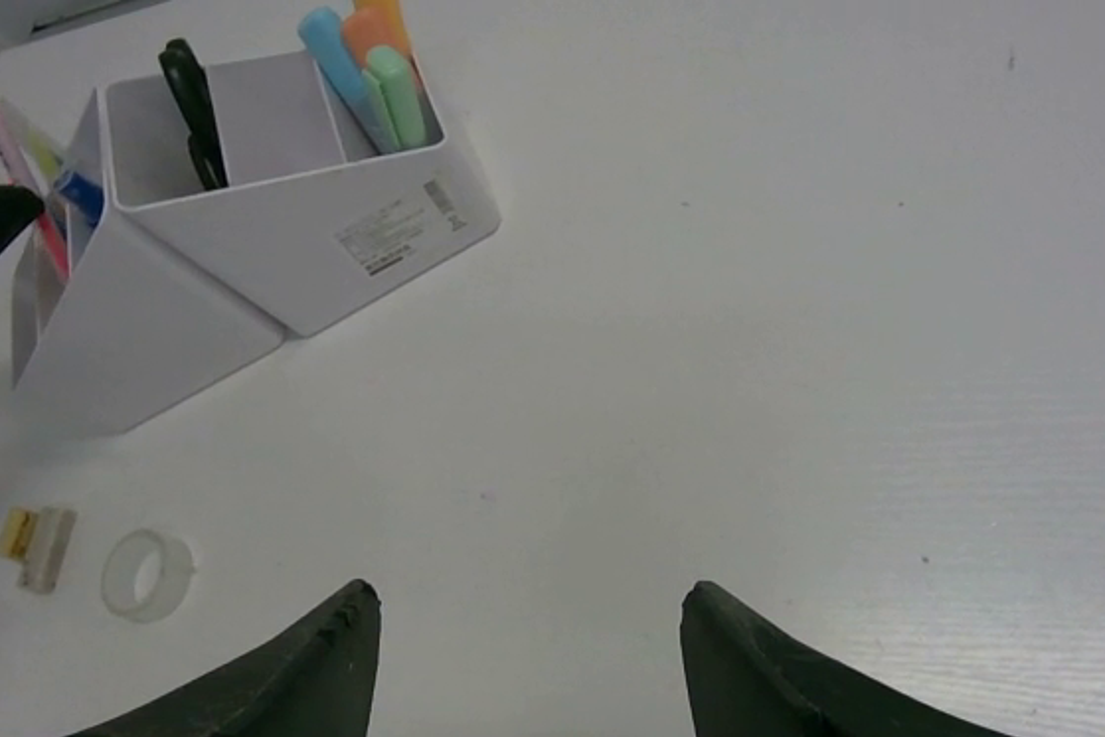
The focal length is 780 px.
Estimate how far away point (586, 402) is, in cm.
38.7
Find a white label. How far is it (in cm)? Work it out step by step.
Position in the image: (422, 218)
Opposite edges: (354, 257), (452, 202)
Size in the image = sqrt((452 - 354)^2 + (257 - 202)^2) = 112 px
Actual size ≈ 6.1 cm
Distance = focal length * actual size / size in the image = 780 * 6.1 / 112 = 42.5 cm
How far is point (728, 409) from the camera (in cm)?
35.9
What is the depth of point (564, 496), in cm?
37.5
